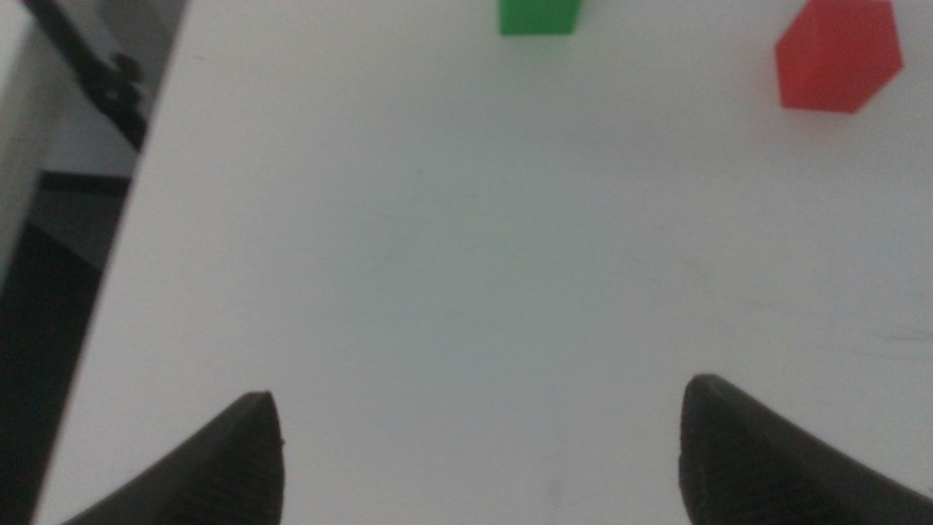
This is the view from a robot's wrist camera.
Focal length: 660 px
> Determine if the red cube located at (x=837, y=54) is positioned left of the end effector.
No
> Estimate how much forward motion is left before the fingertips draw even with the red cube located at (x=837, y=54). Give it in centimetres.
30.2 centimetres
